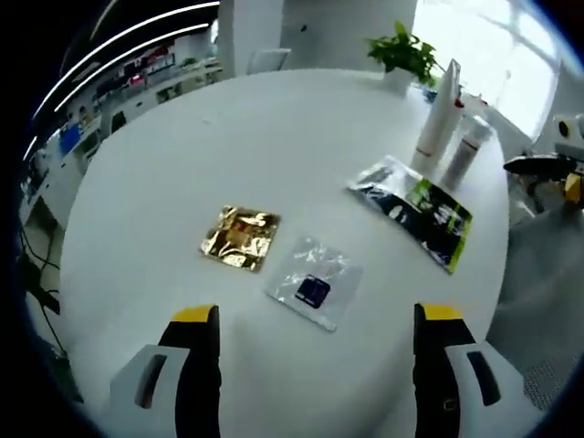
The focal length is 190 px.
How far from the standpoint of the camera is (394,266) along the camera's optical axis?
0.538 ft

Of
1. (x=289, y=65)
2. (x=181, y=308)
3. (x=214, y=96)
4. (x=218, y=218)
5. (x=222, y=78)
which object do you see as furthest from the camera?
(x=289, y=65)

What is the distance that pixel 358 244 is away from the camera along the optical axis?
178 millimetres

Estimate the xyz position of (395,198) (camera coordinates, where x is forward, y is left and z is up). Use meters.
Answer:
(0.214, -0.101, 0.031)

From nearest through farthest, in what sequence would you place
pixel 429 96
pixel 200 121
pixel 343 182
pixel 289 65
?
pixel 343 182
pixel 200 121
pixel 429 96
pixel 289 65

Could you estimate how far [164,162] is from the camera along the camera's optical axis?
0.818 feet

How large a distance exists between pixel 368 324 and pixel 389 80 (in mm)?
988

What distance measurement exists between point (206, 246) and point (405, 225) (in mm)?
204

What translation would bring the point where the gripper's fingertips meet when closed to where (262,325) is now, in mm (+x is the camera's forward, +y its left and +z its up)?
(4, 34, -26)

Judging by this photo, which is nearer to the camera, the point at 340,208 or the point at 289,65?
the point at 340,208

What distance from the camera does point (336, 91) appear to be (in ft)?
1.726

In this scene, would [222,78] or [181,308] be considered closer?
[181,308]

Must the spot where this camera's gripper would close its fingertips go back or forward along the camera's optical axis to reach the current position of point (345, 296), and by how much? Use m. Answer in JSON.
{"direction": "forward", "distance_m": 0.023}

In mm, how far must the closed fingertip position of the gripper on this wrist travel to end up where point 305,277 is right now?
32

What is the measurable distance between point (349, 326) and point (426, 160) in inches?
10.06

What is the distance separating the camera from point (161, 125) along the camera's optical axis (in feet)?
1.201

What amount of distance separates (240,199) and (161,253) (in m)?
0.107

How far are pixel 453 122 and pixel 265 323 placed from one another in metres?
0.355

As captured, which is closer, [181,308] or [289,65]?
[181,308]

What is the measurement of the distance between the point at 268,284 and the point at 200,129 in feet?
1.183

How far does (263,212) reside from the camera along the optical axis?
19.4 centimetres

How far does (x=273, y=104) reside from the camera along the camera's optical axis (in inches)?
15.93

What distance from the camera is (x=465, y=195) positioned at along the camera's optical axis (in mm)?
240

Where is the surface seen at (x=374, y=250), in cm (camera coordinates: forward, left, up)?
(17.4, -6.0, -2.5)

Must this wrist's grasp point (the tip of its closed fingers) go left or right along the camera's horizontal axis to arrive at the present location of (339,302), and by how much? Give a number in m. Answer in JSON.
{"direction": "right", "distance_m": 0.026}

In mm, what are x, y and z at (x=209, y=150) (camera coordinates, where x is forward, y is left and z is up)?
(268, 165, 121)

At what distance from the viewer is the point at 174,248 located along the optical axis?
160 millimetres
